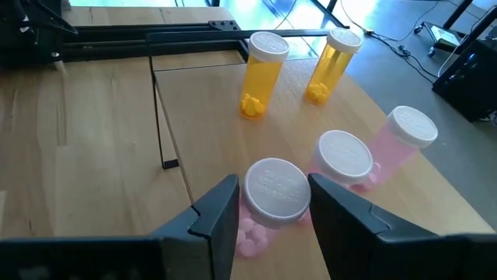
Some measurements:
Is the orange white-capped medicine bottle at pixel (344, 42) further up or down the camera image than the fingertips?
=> Up
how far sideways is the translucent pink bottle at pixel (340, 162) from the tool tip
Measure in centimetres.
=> 2.7 centimetres right
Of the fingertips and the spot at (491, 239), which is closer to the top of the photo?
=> The fingertips
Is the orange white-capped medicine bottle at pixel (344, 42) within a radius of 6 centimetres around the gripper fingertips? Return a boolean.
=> False
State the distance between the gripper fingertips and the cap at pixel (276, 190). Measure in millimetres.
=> 16 millimetres
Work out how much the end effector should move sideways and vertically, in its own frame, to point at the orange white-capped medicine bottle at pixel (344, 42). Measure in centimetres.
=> 5.6 centimetres right and 5.8 centimetres up
